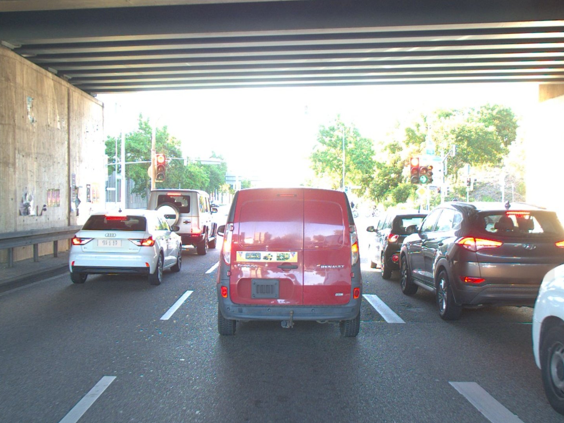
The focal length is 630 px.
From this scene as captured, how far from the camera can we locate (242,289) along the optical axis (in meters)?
7.25

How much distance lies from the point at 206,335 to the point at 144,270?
14.8 feet

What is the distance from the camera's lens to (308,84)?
66.5 ft

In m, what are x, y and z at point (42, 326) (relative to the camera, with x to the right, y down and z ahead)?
(-3.06, 1.40, 8.09)

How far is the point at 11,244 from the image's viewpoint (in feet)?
41.5

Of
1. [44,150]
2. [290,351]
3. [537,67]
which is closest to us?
[290,351]

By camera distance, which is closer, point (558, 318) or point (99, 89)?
point (558, 318)

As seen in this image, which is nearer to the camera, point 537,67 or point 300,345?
point 300,345

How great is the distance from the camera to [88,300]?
10.3 metres

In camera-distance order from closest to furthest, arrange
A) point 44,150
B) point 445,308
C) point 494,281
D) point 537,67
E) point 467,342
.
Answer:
point 467,342, point 494,281, point 445,308, point 44,150, point 537,67

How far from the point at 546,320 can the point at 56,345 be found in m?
5.09

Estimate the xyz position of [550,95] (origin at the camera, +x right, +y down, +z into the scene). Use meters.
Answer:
(8.96, -3.68, 21.05)

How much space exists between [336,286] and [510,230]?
9.26 feet

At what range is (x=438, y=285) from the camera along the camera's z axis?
31.8 ft

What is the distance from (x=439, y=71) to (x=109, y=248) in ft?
36.6

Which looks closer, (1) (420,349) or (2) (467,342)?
(1) (420,349)

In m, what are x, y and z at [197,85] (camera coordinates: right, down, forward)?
(-2.75, -3.89, 20.58)

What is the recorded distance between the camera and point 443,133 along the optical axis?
237ft

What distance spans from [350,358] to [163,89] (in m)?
16.7

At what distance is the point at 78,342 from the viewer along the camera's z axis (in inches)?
284

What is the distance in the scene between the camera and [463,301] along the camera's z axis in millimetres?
8612

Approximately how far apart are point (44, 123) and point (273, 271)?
38.2 feet

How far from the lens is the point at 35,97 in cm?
1606
